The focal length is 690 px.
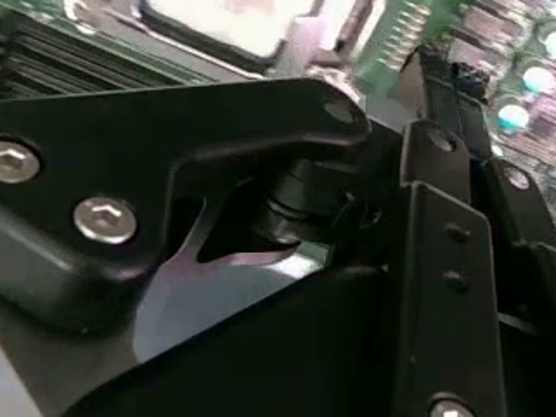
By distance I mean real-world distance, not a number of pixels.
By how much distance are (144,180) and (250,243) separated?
0.031 m

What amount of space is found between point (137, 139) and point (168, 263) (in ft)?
0.061

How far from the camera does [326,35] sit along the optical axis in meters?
0.193

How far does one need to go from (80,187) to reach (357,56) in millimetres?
137

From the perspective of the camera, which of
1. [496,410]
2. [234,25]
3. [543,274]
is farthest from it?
[234,25]

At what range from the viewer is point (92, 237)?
0.237ft

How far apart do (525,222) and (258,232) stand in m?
0.043

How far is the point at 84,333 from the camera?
0.076m

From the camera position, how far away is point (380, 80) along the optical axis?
0.206 metres

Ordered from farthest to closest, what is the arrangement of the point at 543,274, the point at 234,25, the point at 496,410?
the point at 234,25
the point at 543,274
the point at 496,410

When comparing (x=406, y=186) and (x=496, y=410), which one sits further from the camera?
(x=406, y=186)

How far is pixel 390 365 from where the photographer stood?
6.8 cm

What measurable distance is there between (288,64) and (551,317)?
0.131m

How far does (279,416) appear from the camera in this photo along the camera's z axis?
67 millimetres

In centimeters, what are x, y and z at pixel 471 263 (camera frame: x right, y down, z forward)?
(2.4, 0.7, 8.5)

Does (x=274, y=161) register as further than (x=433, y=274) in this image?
Yes

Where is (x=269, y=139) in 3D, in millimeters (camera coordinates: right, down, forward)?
(-1, -10, 98)

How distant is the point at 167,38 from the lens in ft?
0.664

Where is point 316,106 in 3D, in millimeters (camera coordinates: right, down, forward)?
(6, -16, 109)

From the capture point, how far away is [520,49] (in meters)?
0.192

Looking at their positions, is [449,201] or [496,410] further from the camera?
[449,201]

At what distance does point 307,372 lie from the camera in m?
0.072
